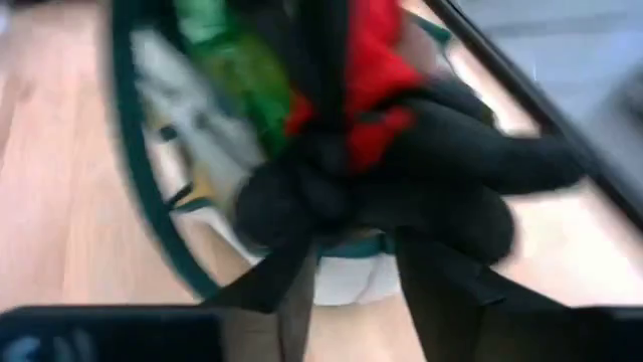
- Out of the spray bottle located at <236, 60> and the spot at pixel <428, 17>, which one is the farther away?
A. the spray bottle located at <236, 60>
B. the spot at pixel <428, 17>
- B.
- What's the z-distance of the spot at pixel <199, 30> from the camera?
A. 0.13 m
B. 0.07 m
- A.
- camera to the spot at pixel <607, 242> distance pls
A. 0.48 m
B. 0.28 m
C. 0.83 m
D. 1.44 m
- B.
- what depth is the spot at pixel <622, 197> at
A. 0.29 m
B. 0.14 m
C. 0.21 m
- A.
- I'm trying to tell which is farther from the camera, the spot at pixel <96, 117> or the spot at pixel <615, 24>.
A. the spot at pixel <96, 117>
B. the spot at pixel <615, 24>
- B.
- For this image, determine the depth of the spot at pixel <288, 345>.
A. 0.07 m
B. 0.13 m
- A.
